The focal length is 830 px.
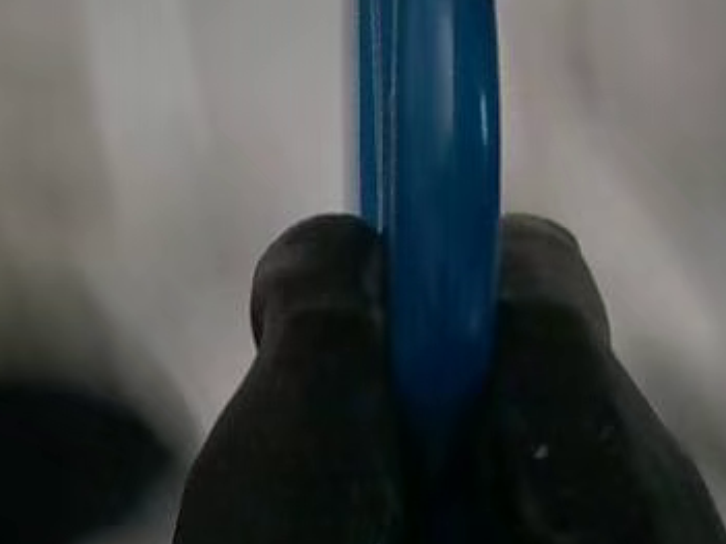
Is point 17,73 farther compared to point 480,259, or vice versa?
point 17,73

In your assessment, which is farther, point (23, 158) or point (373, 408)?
point (23, 158)

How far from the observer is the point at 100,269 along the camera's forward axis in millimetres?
803

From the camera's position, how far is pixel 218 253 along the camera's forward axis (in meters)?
0.757

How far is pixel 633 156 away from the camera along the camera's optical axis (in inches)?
25.16

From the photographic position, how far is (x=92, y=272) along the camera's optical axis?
805 millimetres

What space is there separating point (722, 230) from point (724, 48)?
14.1 centimetres

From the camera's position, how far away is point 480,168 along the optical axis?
0.231 ft

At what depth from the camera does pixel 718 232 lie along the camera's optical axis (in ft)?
2.029

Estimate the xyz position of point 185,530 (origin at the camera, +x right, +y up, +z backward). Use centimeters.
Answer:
(-1.3, -1.9, -6.2)

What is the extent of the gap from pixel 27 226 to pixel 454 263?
2.736ft

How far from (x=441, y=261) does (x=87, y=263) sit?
2.583 ft

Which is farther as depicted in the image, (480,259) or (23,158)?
(23,158)

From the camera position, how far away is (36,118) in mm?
834

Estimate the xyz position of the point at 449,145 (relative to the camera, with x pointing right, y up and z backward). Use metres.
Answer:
(0.007, 0.011, -0.070)

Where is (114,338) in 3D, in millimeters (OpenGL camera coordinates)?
(-238, -62, -794)

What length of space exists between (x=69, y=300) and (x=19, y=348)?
0.071 meters

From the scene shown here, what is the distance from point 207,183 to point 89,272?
0.153m

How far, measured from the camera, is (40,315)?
81.8 centimetres

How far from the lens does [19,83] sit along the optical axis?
0.843 m
